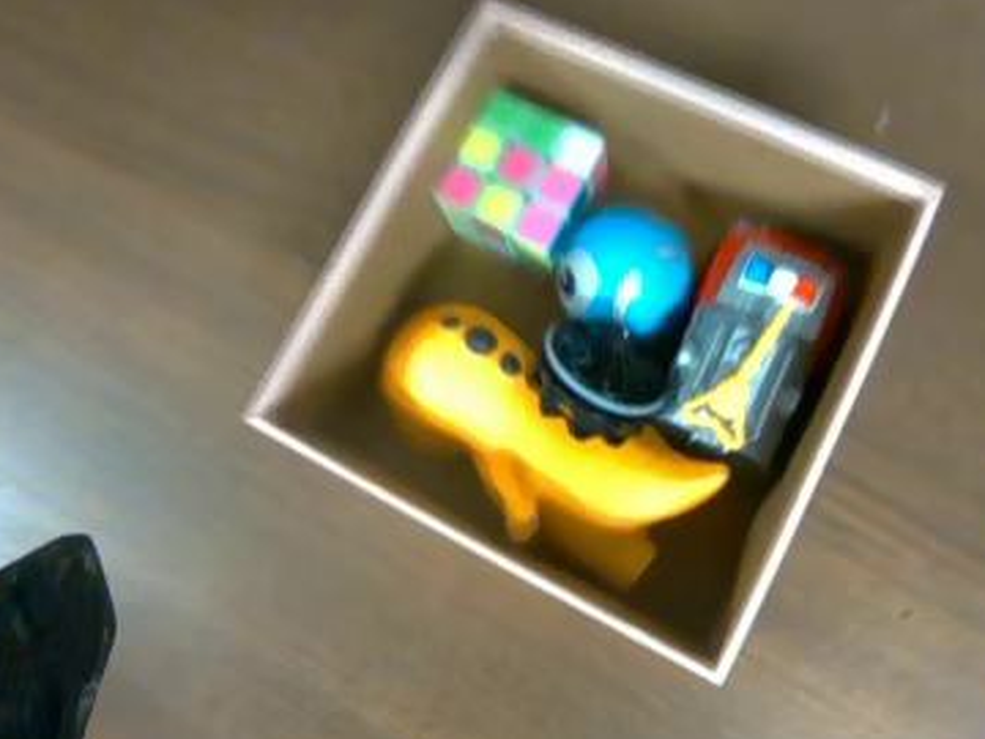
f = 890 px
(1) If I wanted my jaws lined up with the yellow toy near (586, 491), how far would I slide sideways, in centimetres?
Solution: 2 centimetres to the right, more or less.
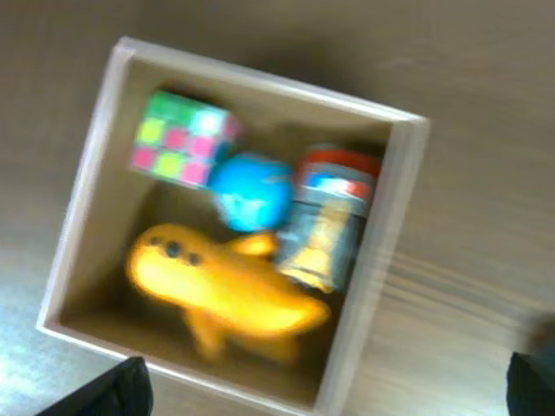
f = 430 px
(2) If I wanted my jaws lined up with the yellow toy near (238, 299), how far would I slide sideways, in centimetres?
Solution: 5 centimetres to the left, more or less.
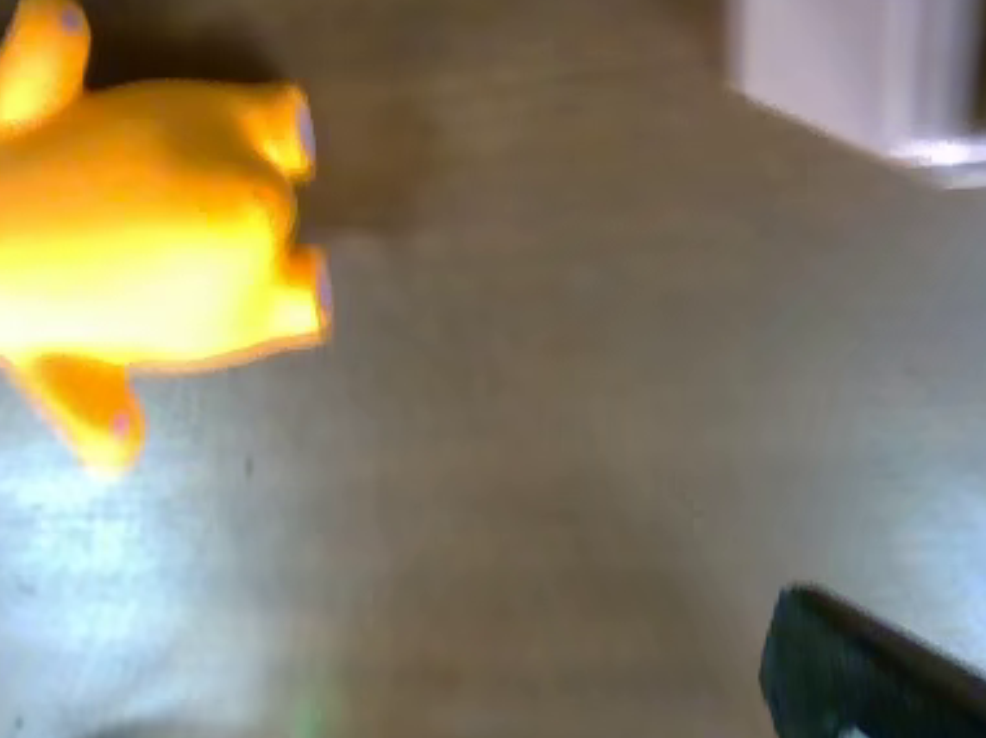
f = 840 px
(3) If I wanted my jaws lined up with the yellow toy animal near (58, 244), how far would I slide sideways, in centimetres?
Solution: 7 centimetres to the left, more or less.
